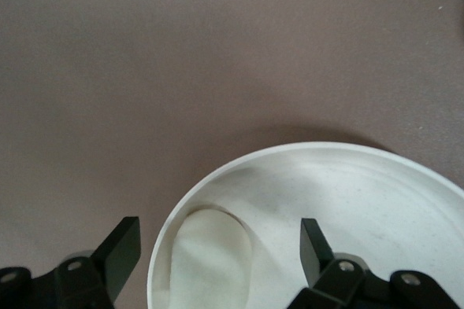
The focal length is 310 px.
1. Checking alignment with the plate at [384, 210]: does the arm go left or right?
right
